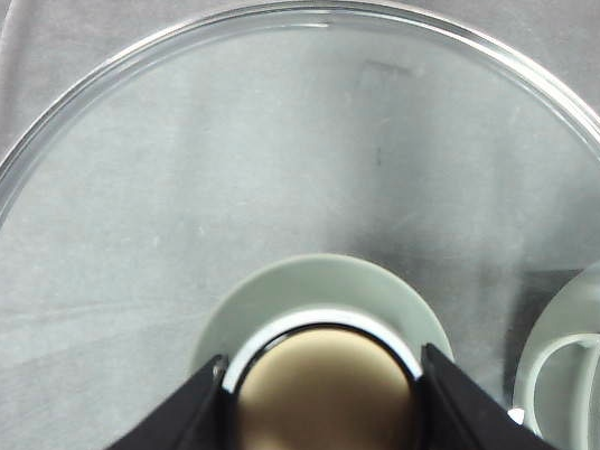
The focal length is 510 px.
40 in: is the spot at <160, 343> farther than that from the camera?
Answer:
No
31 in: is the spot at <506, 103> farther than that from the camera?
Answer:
No
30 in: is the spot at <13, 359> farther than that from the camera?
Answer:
No
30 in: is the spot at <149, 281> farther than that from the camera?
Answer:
No
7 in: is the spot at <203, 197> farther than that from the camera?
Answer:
Yes
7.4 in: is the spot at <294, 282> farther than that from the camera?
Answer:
No
